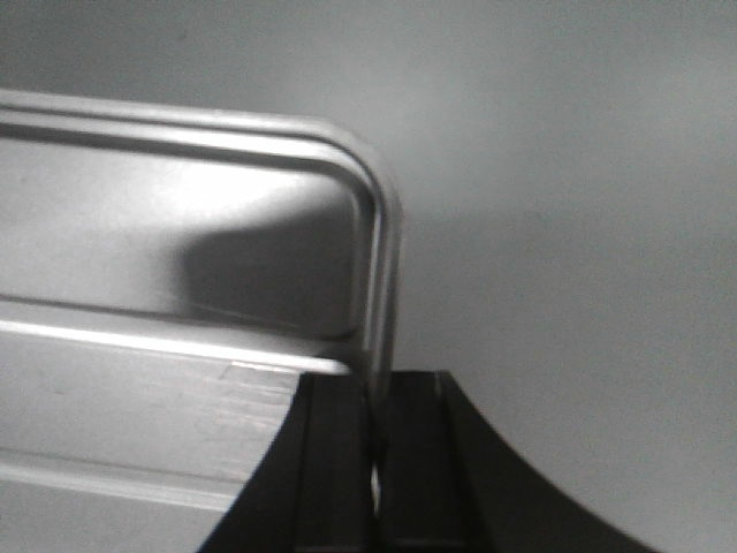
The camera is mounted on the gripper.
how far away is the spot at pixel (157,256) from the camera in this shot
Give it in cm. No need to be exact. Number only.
13
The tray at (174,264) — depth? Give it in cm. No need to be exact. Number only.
13
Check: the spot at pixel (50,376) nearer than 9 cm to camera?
No
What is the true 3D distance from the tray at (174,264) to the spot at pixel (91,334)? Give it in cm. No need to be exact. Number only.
3
